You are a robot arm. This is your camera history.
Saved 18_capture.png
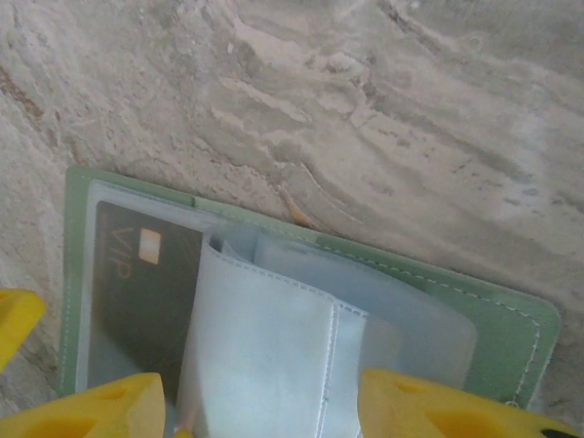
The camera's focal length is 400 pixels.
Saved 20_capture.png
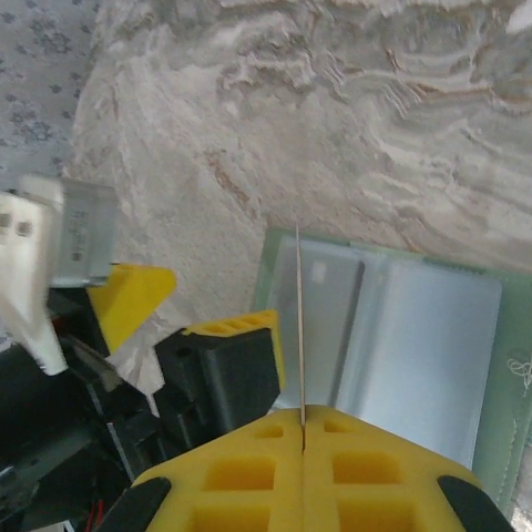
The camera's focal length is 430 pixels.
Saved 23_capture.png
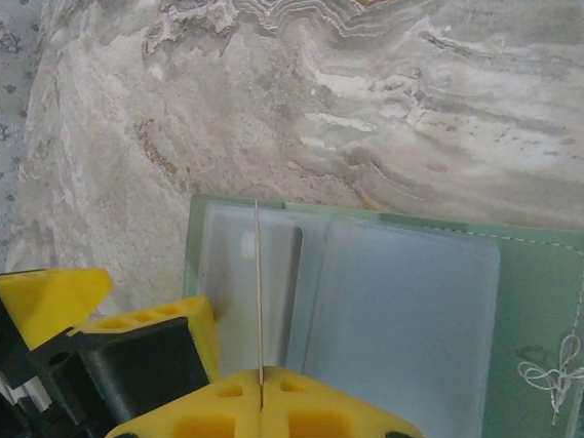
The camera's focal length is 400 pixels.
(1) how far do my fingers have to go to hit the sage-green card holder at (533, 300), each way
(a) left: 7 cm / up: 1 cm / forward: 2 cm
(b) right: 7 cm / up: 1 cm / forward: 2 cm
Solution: (b) right: 7 cm / up: 1 cm / forward: 2 cm
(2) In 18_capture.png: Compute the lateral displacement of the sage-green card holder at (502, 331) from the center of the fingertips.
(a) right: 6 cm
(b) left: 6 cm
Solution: (a) right: 6 cm
